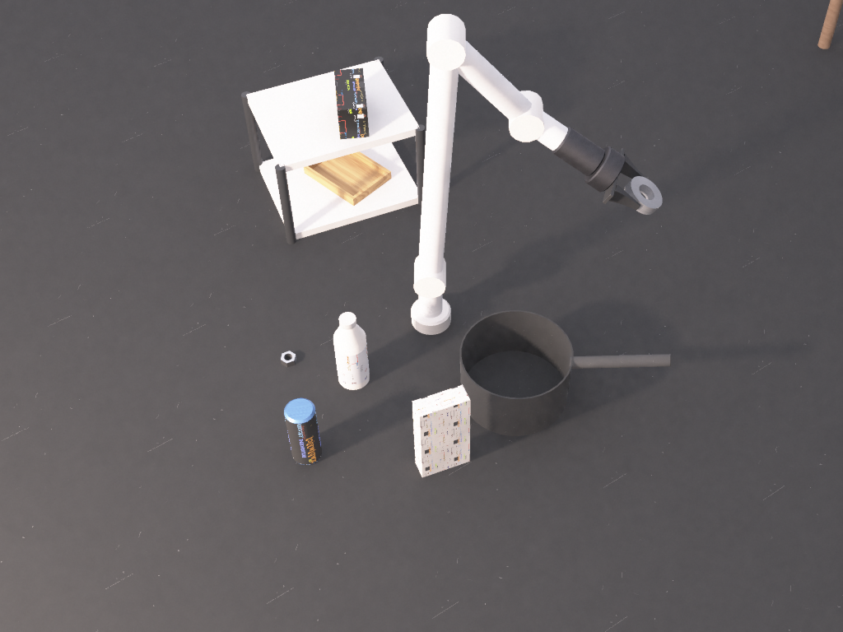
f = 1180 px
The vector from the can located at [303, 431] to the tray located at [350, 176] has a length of 0.72 meters.
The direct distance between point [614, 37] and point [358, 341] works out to 1.19 meters.
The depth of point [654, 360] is 2.03 meters.
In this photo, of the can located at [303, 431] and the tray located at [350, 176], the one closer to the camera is the can.
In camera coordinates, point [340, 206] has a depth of 2.46 meters.
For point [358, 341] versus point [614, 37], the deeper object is point [614, 37].
